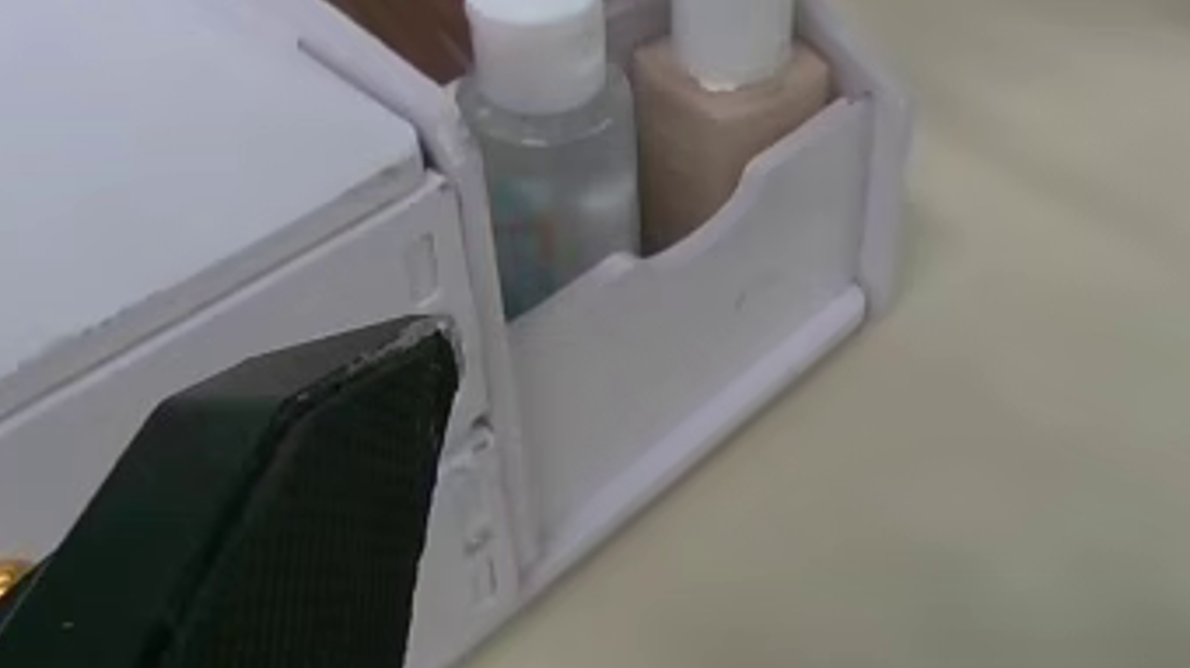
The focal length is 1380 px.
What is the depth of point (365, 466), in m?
0.08
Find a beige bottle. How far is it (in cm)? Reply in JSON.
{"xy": [726, 85], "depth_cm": 27.8}
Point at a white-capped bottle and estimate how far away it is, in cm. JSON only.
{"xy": [547, 103], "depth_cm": 23.7}
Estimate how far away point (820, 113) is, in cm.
29.4
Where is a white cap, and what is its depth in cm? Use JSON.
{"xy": [533, 5], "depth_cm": 23.1}
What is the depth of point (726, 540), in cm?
29.6
